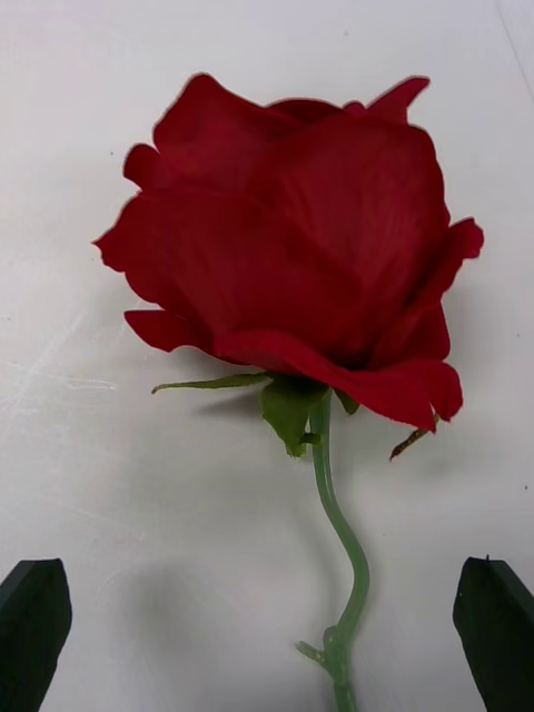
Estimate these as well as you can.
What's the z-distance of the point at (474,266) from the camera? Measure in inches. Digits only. 6
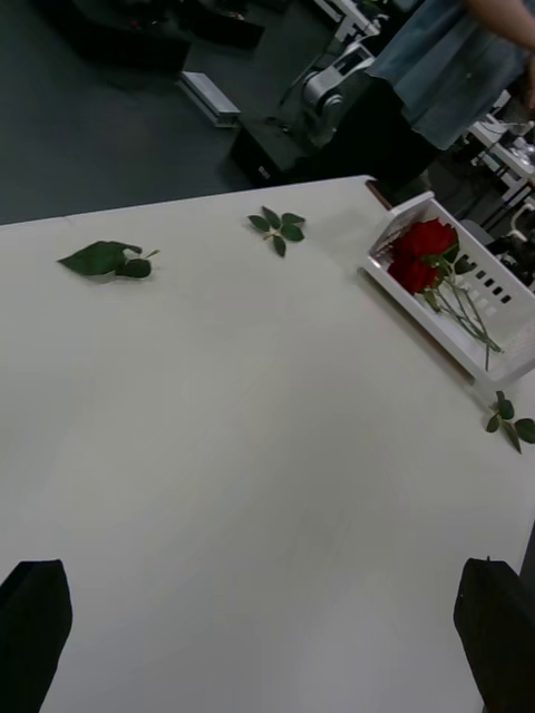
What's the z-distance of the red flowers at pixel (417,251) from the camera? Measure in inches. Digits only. 32
